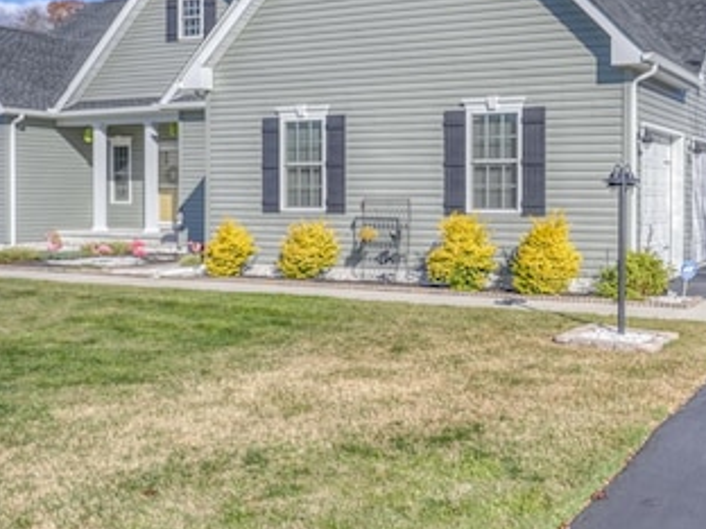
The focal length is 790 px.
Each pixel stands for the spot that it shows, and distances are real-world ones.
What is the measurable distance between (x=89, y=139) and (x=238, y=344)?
14.4 metres

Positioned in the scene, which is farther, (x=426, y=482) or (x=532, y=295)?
(x=532, y=295)

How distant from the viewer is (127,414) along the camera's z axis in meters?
5.94

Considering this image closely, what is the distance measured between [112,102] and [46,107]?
6.53ft

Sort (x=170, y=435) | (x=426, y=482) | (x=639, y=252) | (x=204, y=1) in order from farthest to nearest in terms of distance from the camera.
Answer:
(x=204, y=1) > (x=639, y=252) > (x=170, y=435) > (x=426, y=482)

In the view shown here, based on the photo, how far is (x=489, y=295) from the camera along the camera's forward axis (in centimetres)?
1139

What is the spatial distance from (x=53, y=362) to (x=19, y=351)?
756mm

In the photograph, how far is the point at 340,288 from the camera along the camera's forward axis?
12529mm

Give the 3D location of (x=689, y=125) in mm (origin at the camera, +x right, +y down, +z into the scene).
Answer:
(5956, -2459, 13205)

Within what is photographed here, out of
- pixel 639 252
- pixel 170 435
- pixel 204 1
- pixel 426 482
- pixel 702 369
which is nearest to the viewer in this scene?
pixel 426 482

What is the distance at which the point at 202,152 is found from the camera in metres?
17.7

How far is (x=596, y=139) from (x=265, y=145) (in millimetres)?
5977

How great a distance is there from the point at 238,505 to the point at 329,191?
31.8 feet

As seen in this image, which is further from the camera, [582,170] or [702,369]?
[582,170]

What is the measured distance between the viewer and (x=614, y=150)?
10.8m

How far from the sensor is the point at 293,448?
16.4ft

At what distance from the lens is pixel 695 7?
1385 centimetres

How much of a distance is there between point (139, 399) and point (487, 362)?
287cm

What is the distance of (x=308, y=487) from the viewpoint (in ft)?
14.3

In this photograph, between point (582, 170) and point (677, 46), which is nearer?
point (582, 170)

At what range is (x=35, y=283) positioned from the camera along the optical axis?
1376cm

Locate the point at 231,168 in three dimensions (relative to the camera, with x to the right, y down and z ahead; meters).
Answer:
(-2.13, -1.77, 14.76)

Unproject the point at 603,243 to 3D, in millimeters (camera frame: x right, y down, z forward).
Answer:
(3618, -302, 11071)
